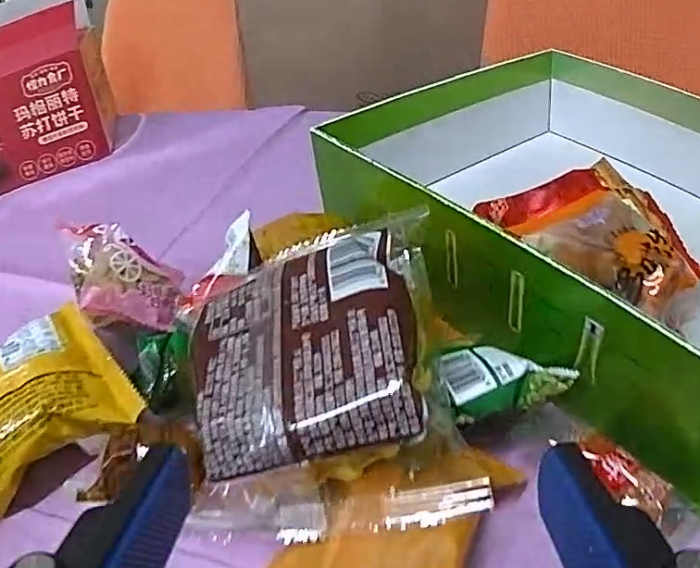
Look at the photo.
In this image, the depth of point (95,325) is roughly 23.4 cm.
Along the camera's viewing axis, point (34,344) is 23.1 cm out.
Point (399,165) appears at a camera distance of 34.4 cm.
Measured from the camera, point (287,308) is 19.3 cm away.
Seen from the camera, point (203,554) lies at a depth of 18.7 cm.
